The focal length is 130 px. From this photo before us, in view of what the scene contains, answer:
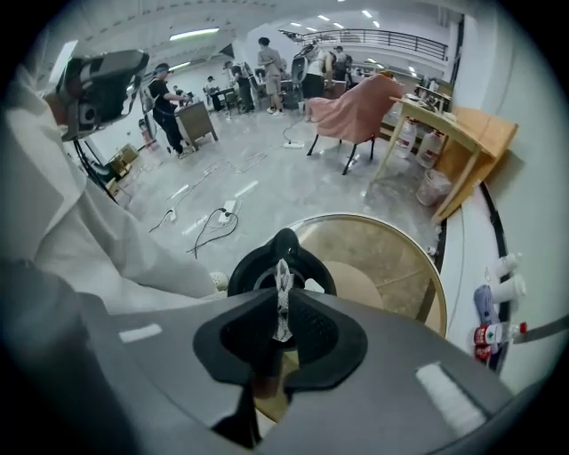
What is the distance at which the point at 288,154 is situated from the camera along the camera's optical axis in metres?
1.511

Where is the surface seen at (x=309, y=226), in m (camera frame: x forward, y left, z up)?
(0.411, -0.078, -0.013)

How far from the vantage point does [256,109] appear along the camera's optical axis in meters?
3.393

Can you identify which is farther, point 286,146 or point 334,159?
point 286,146

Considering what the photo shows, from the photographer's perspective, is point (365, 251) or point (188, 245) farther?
point (188, 245)

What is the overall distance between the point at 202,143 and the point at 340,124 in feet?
8.223

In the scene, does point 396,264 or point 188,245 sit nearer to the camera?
point 396,264

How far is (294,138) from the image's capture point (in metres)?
1.782

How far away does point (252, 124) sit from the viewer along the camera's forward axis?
240.0cm

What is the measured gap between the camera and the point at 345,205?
0.998 meters

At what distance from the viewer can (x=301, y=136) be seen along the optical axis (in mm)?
1811

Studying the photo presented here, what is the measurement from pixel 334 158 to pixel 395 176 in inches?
27.57

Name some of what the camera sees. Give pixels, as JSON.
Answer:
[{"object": "black teapot", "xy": [257, 267]}, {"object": "tea bag", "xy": [282, 298]}]

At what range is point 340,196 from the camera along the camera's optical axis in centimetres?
105.3

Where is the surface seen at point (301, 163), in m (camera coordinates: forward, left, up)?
(1.375, -0.184, 0.639)

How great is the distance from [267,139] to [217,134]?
53.42 inches

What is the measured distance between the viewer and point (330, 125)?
3.391 ft

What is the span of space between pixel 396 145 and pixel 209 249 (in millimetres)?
2411
